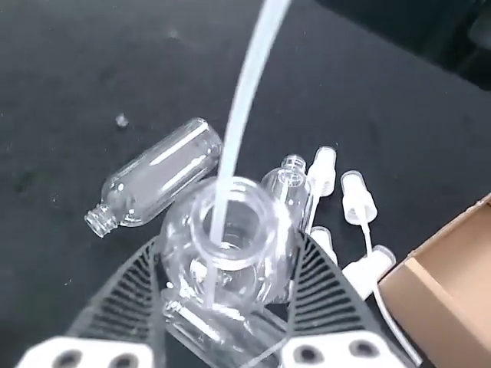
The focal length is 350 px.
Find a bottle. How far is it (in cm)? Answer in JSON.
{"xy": [139, 192], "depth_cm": 24.4}
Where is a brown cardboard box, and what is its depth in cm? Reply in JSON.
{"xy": [437, 293], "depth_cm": 18.5}
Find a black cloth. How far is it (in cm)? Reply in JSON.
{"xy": [82, 63], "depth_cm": 31.2}
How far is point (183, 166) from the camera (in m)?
0.259
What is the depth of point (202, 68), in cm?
32.9
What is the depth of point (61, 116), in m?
0.285
